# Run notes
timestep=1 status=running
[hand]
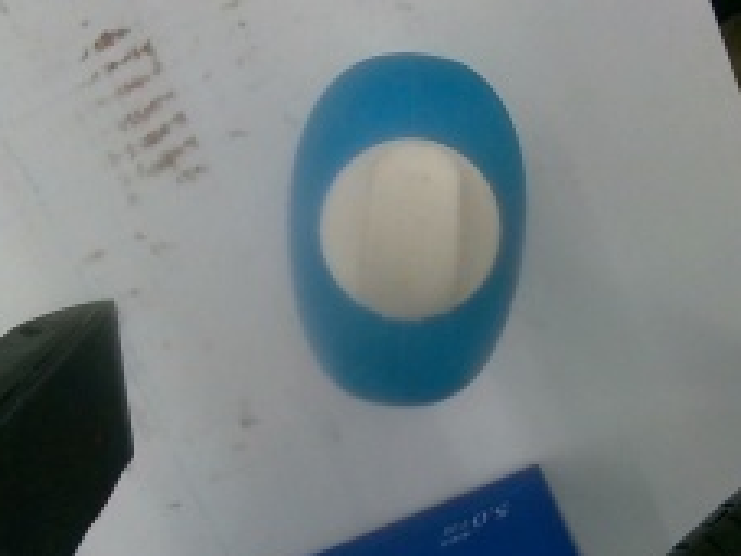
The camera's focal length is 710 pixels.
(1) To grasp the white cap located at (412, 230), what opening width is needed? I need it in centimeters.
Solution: 3.2 cm
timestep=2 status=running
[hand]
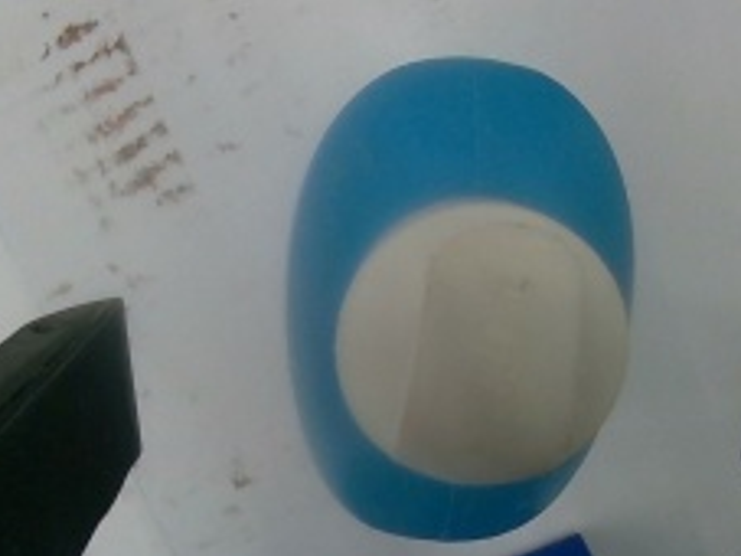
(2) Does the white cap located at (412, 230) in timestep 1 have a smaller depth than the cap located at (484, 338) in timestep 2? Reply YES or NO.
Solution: NO
